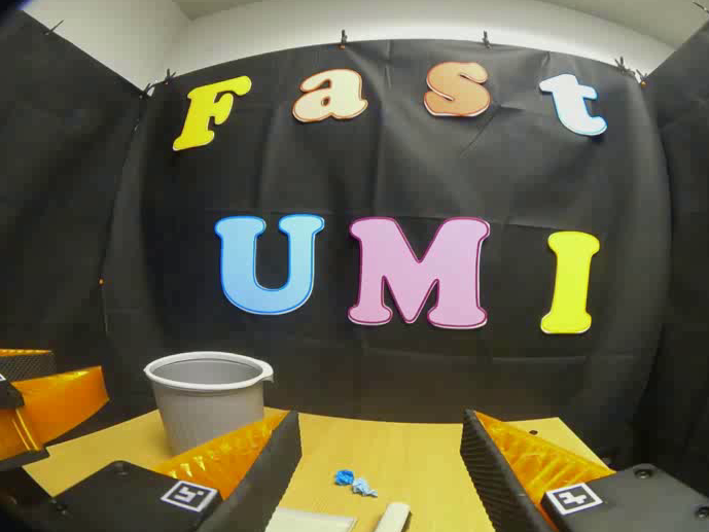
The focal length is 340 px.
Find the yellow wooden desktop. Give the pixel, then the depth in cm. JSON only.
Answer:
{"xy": [439, 471], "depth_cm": 53.0}

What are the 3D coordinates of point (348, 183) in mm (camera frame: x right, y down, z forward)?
(-18, -247, 846)

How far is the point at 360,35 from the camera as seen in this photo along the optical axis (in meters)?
0.935

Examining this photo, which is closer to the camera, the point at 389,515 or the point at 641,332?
the point at 389,515

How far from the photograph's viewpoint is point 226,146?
0.920 metres

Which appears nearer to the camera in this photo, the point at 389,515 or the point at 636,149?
the point at 389,515

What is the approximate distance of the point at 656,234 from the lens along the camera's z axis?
0.679 m

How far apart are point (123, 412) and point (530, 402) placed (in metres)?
1.328

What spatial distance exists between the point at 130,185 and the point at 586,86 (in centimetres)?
165.1

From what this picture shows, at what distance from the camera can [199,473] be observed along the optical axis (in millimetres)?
79

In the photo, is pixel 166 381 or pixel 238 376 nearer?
pixel 166 381

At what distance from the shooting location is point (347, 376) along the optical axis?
82.0cm

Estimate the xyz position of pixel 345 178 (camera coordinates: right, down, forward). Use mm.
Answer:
(-27, -264, 849)

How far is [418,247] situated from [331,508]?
2.225 feet

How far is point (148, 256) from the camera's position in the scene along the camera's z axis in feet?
3.112

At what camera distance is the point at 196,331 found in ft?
2.959

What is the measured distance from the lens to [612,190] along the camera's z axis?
28.32 inches

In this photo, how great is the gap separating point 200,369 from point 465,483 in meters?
0.587
